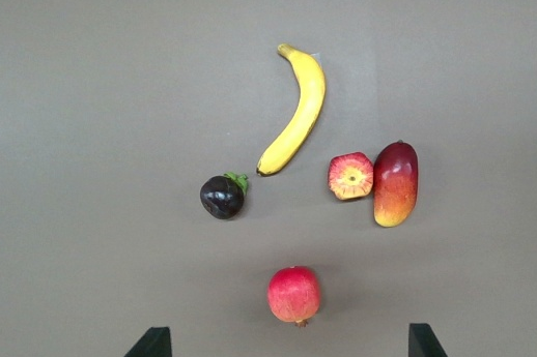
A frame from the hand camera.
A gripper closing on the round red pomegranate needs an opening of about 7.3 centimeters.
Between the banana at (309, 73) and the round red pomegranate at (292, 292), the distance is 30.6 centimeters.
